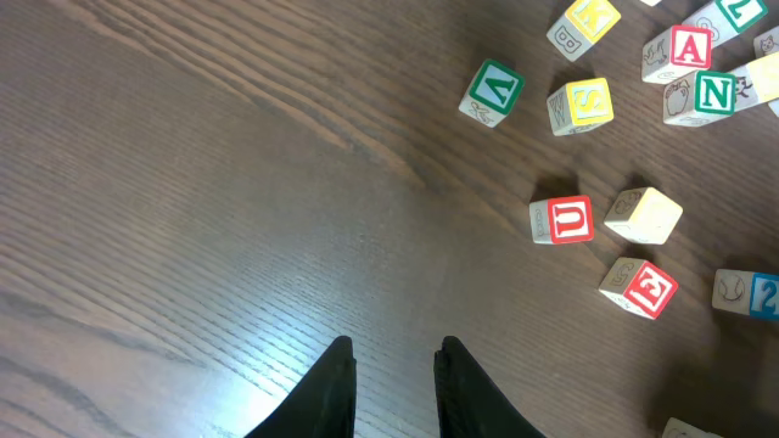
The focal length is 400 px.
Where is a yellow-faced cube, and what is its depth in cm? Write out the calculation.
Location: (642, 218)
Endpoints: (628, 240), (659, 191)
Apparent size = √((659 − 628)² + (240 − 191)²) = 58 px
Real size ≈ 4.0 cm
Distance from the camera = focal length × real size / apparent size = 400 × 4.0 / 58 = 27.6 cm
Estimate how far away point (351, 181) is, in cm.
28.6
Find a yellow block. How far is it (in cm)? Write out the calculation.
Location: (588, 93)
Endpoints: (586, 80), (593, 123)
Apparent size = √((593 − 586)² + (123 − 80)²) = 44 px
Real size ≈ 3.0 cm
Distance from the camera = focal length × real size / apparent size = 400 × 3.0 / 44 = 27.3 cm
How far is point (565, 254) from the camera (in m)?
0.29
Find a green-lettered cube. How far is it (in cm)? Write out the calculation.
Location: (496, 85)
Endpoints: (478, 119), (507, 68)
Apparent size = √((507 − 478)² + (119 − 68)²) = 59 px
Real size ≈ 3.8 cm
Distance from the camera = focal length × real size / apparent size = 400 × 3.8 / 59 = 25.8 cm
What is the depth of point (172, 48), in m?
0.28
